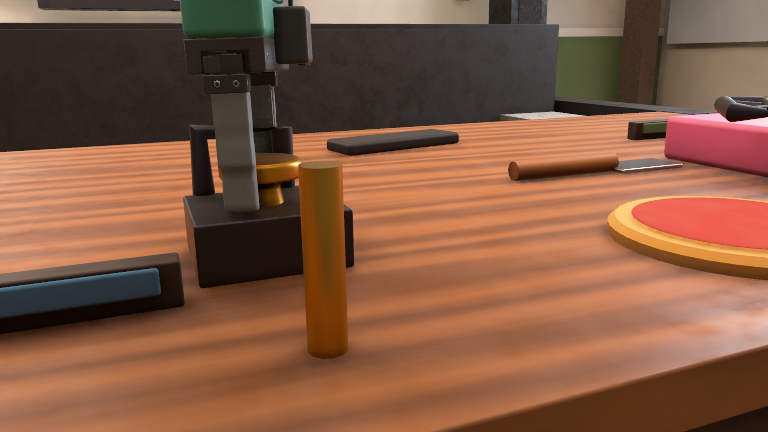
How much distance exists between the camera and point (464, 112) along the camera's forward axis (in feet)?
7.620

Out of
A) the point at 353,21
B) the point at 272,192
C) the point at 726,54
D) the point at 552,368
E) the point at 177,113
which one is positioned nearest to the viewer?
the point at 552,368

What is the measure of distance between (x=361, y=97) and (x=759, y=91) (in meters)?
2.556

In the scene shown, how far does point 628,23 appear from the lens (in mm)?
3763

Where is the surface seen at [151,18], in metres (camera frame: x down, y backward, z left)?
(-0.936, -2.895, 1.102)

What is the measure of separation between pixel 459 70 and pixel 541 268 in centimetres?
196.9

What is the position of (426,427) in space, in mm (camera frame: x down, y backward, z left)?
(80, -232, -16)

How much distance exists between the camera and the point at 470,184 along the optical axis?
0.656 meters

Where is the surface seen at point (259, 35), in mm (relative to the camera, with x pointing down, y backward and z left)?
(-105, -356, 72)

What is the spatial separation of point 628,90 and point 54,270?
397.4 centimetres

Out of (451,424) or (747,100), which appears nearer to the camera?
(451,424)

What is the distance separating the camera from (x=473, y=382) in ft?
0.862

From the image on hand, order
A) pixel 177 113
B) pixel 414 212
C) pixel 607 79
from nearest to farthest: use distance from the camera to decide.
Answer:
pixel 414 212
pixel 177 113
pixel 607 79

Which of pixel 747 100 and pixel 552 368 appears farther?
pixel 747 100

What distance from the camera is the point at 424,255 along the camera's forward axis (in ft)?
1.405

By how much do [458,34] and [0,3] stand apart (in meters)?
2.009

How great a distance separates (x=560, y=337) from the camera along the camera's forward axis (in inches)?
11.92

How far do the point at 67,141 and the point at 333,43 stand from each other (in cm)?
89.5

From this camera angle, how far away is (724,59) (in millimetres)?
3623

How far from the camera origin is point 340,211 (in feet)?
0.894

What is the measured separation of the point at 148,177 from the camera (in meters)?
0.721

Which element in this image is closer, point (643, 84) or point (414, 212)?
point (414, 212)

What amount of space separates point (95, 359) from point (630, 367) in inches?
9.71
